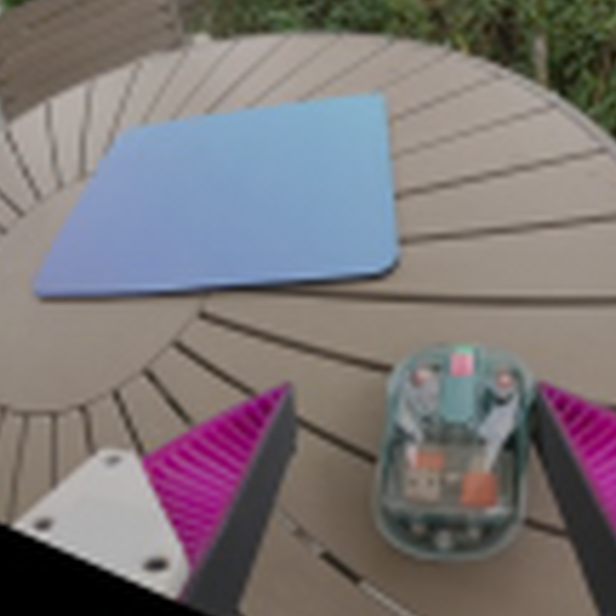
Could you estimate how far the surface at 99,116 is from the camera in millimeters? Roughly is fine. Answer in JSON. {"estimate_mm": 508}
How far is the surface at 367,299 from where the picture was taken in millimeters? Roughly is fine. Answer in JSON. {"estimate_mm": 274}
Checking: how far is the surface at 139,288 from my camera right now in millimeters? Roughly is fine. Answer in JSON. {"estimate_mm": 304}
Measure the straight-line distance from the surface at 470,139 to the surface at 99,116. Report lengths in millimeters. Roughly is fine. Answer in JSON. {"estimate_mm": 411}
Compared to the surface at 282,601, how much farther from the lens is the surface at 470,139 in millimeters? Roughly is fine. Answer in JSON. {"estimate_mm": 160}
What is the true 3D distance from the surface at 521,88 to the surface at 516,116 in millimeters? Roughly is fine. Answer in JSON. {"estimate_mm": 52}
